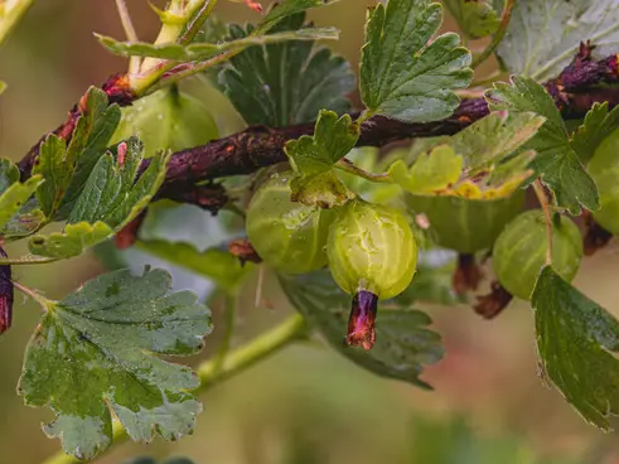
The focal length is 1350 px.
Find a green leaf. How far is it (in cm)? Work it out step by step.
Pixel: (211, 48)
Endpoints: (110, 51), (337, 35)
Apparent size = sqrt((337 - 110)^2 + (51 - 35)^2) = 228 px
True size ≈ 2.9 cm
Depth = focal length * true size / apparent size = 1350 * 2.9 / 228 = 17.2 cm
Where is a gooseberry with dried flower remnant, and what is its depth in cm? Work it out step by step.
Pixel: (370, 261)
Endpoints: (364, 348), (373, 204)
Apparent size = sqrt((373 - 364)^2 + (348 - 204)^2) = 144 px
True size ≈ 2.0 cm
Depth = focal length * true size / apparent size = 1350 * 2.0 / 144 = 18.8 cm
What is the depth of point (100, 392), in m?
0.186
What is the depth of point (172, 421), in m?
0.185
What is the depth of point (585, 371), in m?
0.207
